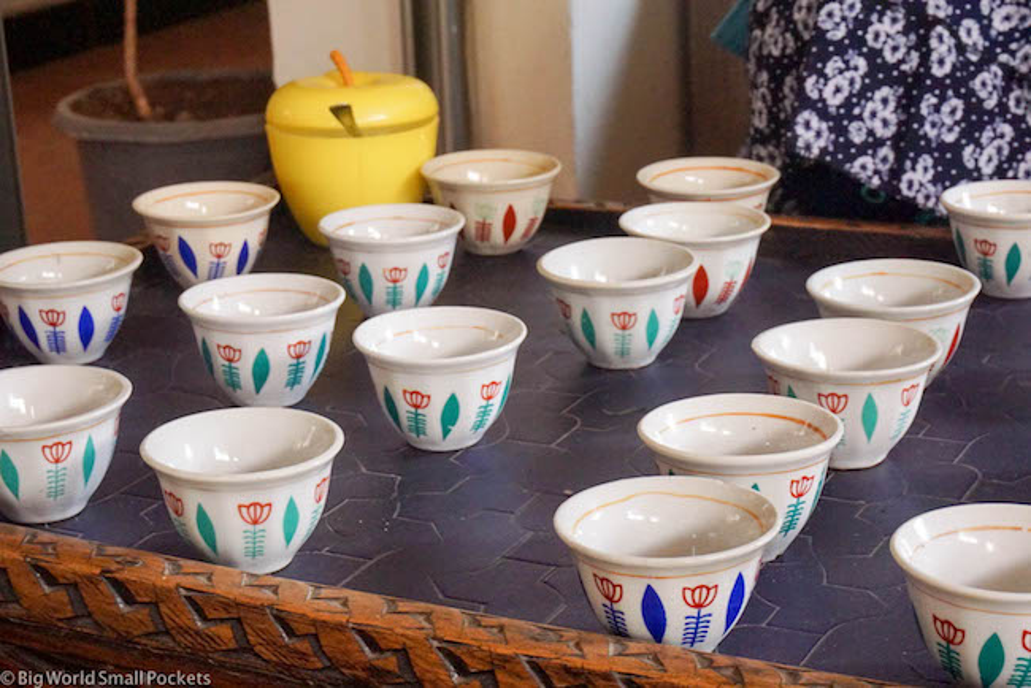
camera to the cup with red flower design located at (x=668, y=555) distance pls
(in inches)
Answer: 28.6 inches.
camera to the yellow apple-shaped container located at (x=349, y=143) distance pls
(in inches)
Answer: 41.6 inches.
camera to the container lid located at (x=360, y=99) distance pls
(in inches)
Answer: 41.7 inches.
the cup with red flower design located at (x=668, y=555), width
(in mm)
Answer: 62 millimeters.
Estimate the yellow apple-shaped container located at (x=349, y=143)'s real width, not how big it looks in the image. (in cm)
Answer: 8.4 centimeters.
